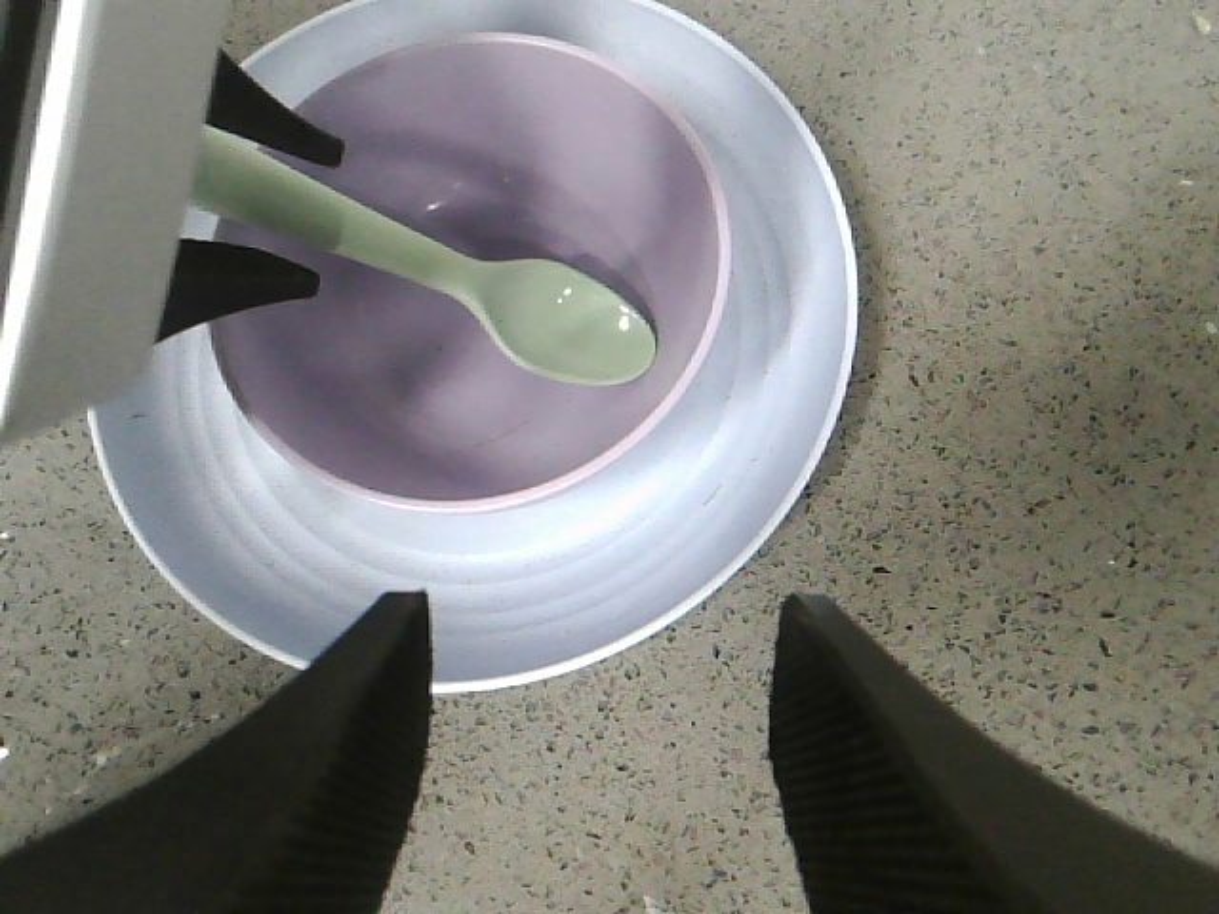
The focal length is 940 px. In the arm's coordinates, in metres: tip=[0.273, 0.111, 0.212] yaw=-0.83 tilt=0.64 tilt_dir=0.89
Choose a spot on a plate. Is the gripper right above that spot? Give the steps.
Plate: pixel (547, 585)
Where the gripper would land: (656, 673)
Offset right in the image ~ -0.028 m
Offset up in the image ~ 0.021 m
Image right, in the arm's axes = (cos(yaw), sin(yaw)) = (cos(-0.83), sin(-0.83)) = (0.675, -0.738)
Image up, in the arm's axes = (-sin(yaw), cos(yaw)) = (0.738, 0.675)
Move = offset right * image right + offset up * image up = -0.028 * (0.675, -0.738) + 0.021 * (0.738, 0.675) = (-0.003, 0.035) m
New position = tip + move = (0.273, 0.111) + (-0.003, 0.035) = (0.270, 0.146) m
Length of the move = sqrt((-0.003)**2 + 0.035**2) = 0.035 m
Lined up (within 0.02 m)? 0.035 >= 0.02, so no
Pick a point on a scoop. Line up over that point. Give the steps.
Scoop: pixel (557, 322)
Where the gripper would land: (656, 673)
Offset right in the image ~ -0.028 m
Offset up in the image ~ 0.096 m
Image right, in the arm's axes = (cos(yaw), sin(yaw)) = (cos(-0.83), sin(-0.83)) = (0.675, -0.738)
Image up, in the arm's axes = (-sin(yaw), cos(yaw)) = (0.738, 0.675)
Move = offset right * image right + offset up * image up = -0.028 * (0.675, -0.738) + 0.096 * (0.738, 0.675) = (0.052, 0.085) m
New position = tip + move = (0.273, 0.111) + (0.052, 0.085) = (0.325, 0.196) m
Length of the move = sqrt(0.052**2 + 0.085**2) = 0.100 m
Already lined up (within 0.02 m)? 0.100 >= 0.02, so no
